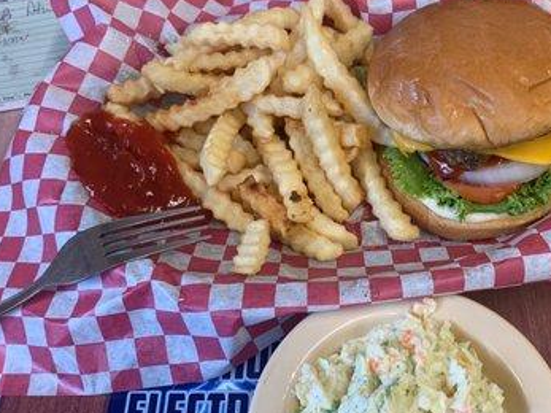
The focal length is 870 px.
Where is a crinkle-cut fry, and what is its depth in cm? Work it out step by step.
Location: (219, 96)
Endpoints: (156, 127), (283, 57)
Span in pixels = sqrt((283 - 156)^2 + (127 - 57)^2) = 145 px
Actual span ≈ 7.3 cm
Depth = focal length * actual span / span in pixels = 870 * 7.3 / 145 = 43.8 cm
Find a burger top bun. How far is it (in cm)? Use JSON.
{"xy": [480, 73], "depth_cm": 41.5}
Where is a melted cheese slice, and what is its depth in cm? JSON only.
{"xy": [535, 146], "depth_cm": 42.9}
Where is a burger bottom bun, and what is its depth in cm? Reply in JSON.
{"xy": [473, 227], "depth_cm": 43.6}
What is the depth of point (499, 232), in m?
0.44
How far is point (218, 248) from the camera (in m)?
0.44
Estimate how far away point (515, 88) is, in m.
0.41
